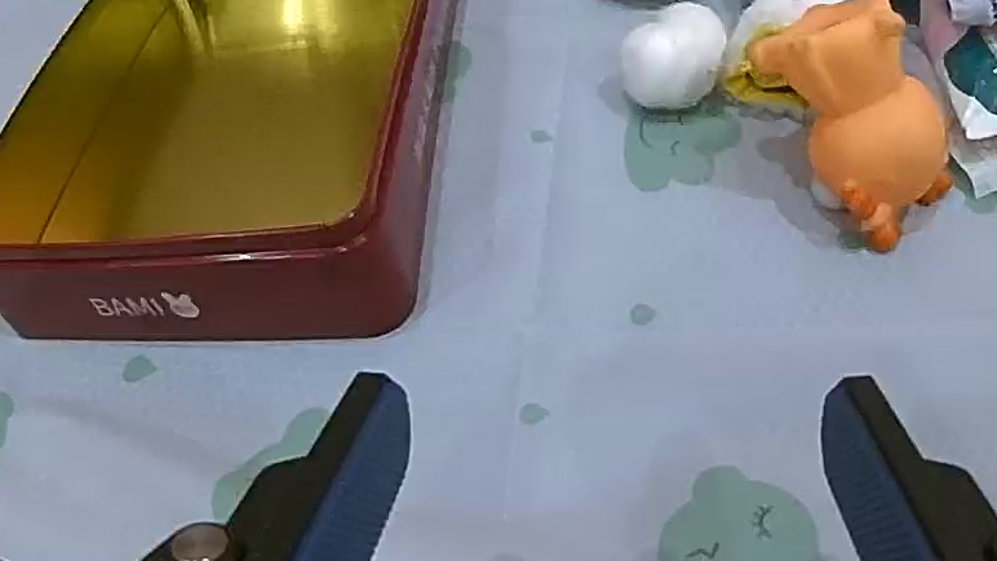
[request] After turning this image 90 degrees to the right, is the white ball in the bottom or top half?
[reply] Bottom.
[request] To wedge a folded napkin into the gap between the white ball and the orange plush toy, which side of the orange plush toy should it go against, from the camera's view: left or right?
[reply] Left.
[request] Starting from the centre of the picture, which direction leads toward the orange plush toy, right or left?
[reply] Right.
